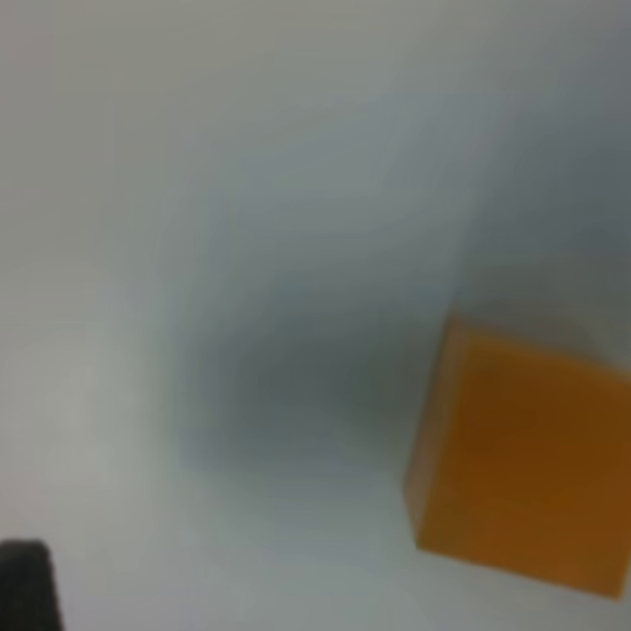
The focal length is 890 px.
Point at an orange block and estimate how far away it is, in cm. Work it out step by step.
Position in the image: (540, 443)
Opposite edges: (501, 568), (564, 356)
Size in the image = √((564 - 501)² + (568 - 356)²) = 221 px
Real size ≈ 3.8 cm
Depth = focal length × real size / size in the image = 890 × 3.8 / 221 = 15.3 cm
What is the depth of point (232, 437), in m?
0.191
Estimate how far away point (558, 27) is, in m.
0.185
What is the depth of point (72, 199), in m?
0.187
